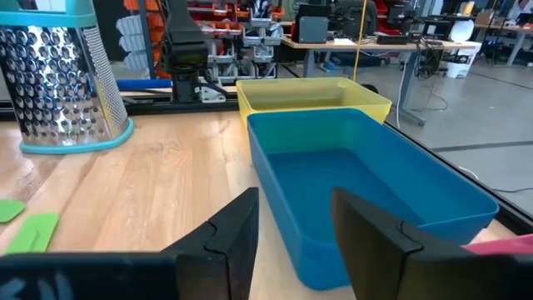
1. Can you confirm the green utensil seen at (30, 241) lies to the right of the end effector?
no
2. Which direction, left or right, aligns the end effector with the blue tray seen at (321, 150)?
right
3. From the tips of the fingers, how far forward along the approach axis is the green utensil seen at (30, 241) in centimetres? Leave out the unit.
11.7
4. Vertically, in the tool's frame, how far is it from the tool tip's line to the green utensil seen at (30, 241) in centimetres?
11.6 down
